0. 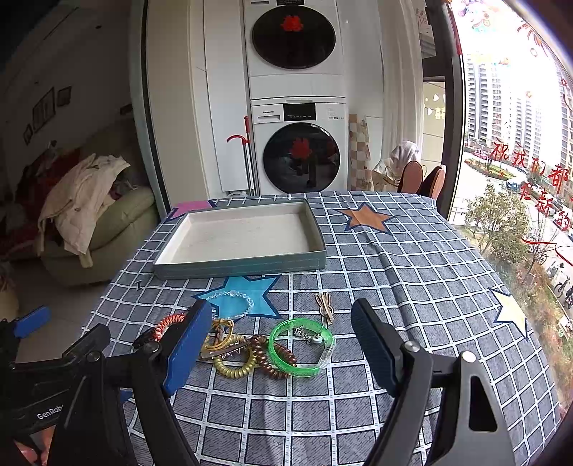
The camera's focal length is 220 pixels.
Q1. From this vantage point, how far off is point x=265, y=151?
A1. approx. 129.7 cm

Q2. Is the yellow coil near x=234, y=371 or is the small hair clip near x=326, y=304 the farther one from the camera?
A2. the small hair clip

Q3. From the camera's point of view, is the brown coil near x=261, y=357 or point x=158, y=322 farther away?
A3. point x=158, y=322

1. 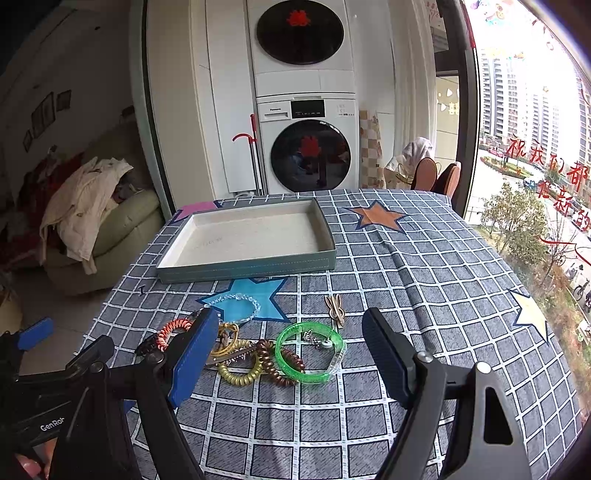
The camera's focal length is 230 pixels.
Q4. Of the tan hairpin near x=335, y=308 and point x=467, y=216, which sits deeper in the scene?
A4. point x=467, y=216

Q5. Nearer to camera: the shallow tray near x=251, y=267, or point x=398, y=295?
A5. point x=398, y=295

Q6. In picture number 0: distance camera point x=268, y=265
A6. approx. 33.7 cm

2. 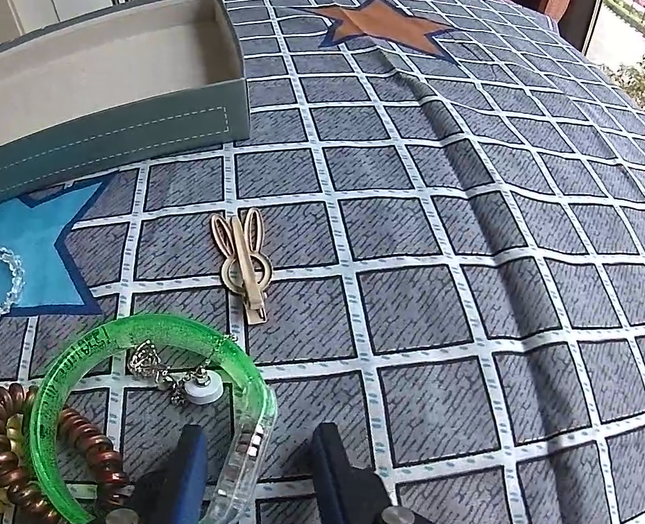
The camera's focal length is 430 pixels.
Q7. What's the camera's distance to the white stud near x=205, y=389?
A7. approx. 12.5 cm

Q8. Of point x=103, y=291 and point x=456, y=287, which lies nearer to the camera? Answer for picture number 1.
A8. point x=456, y=287

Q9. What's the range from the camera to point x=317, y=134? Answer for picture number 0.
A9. approx. 123.7 cm

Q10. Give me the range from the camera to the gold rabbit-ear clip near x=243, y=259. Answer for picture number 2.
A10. approx. 16.1 cm

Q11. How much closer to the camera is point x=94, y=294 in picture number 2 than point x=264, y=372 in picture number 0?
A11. 5.7 cm

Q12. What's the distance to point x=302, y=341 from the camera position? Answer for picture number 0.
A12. approx. 24.3 cm

